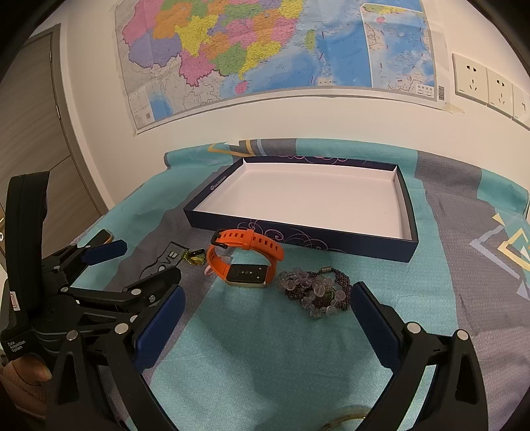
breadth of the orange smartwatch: 6.5 cm
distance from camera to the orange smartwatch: 19.9 cm
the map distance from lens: 32.6 cm
